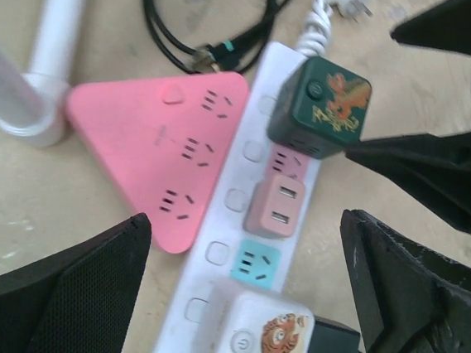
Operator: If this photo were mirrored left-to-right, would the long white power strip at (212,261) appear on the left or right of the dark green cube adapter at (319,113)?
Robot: right
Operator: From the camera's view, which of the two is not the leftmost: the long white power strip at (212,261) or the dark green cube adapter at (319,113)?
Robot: the dark green cube adapter
